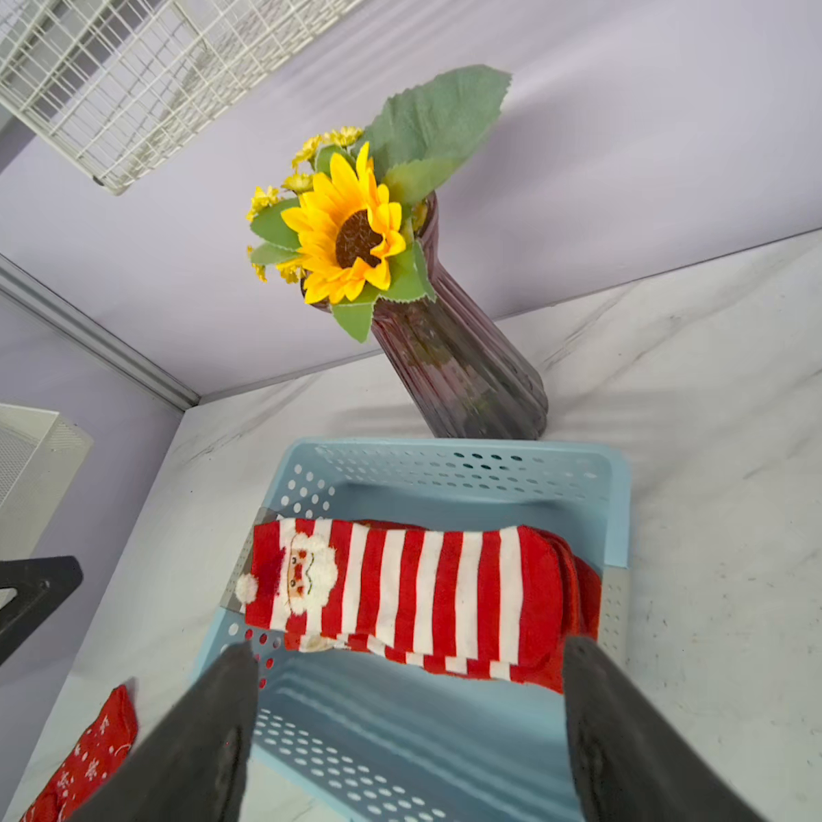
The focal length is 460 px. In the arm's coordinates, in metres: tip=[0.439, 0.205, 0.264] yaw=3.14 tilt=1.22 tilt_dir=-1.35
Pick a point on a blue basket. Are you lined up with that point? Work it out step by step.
Blue basket: at (405, 743)
Where the gripper would land if lowered straight down: (636, 761)
Error right in the picture ≈ -0.149 m
Error up in the picture ≈ 0.014 m
Picture right, in the arm's axes = (cos(yaw), sin(yaw)) = (cos(3.14), sin(3.14)) = (-1.000, 0.002)
Picture up, in the arm's axes = (-sin(yaw), cos(yaw)) = (-0.002, -1.000)
Move = error right × picture right + error up × picture up = -0.149 × (-1.000, 0.002) + 0.014 × (-0.002, -1.000) = (0.149, -0.014) m
Target = tip + move = (0.439, 0.205) + (0.149, -0.014) = (0.588, 0.191) m
Length of the move = √(0.149² + (-0.014)²) = 0.150 m
Lined up (within 0.02 m)? 0.150 ≥ 0.02, so no
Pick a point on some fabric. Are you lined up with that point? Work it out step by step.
Fabric: at (464, 603)
Where the gripper would land if lowered straight down: (636, 761)
Error right in the picture ≈ -0.073 m
Error up in the picture ≈ 0.077 m
Picture right, in the arm's axes = (cos(yaw), sin(yaw)) = (cos(3.14), sin(3.14)) = (-1.000, 0.002)
Picture up, in the arm's axes = (-sin(yaw), cos(yaw)) = (-0.002, -1.000)
Move = error right × picture right + error up × picture up = -0.073 × (-1.000, 0.002) + 0.077 × (-0.002, -1.000) = (0.073, -0.077) m
Target = tip + move = (0.439, 0.205) + (0.073, -0.077) = (0.512, 0.128) m
Length of the move = √(0.073² + (-0.077)²) = 0.106 m
Lined up (within 0.02 m)? 0.106 ≥ 0.02, so no
